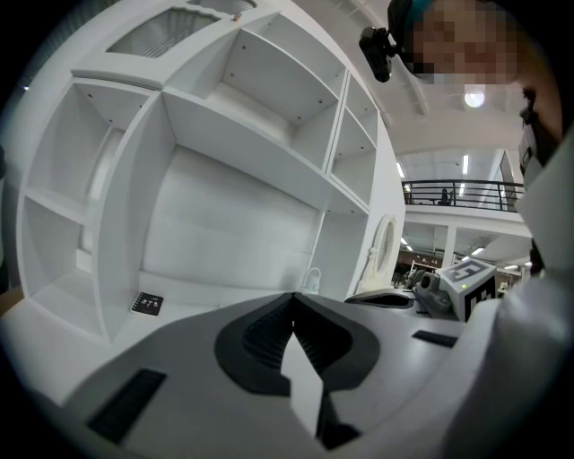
As far as I can tell, the point at 260,253 is 54 cm from the camera.
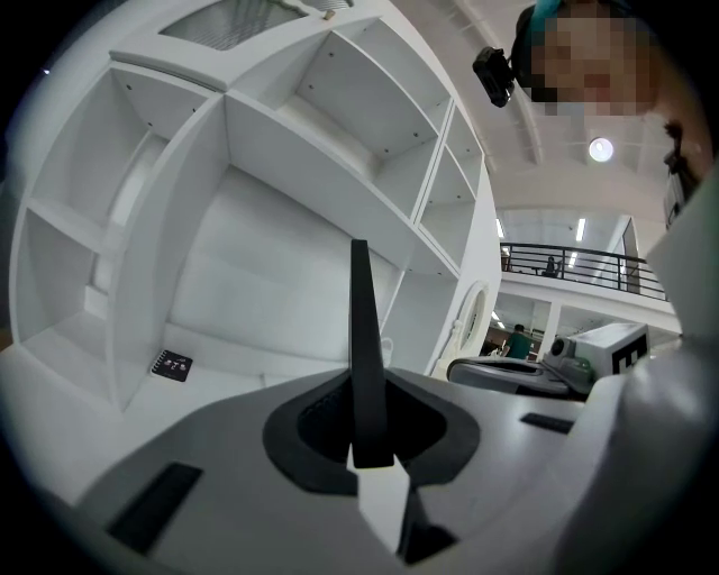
As far as I can tell, the point at 487,343 is 573 cm from the camera.
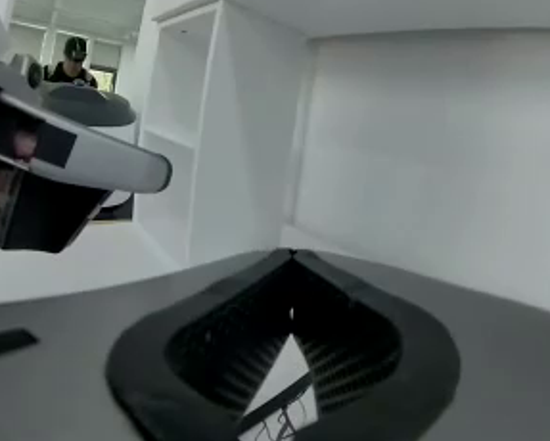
As far as I can tell, the point at 177,94 is 63 cm from the camera.
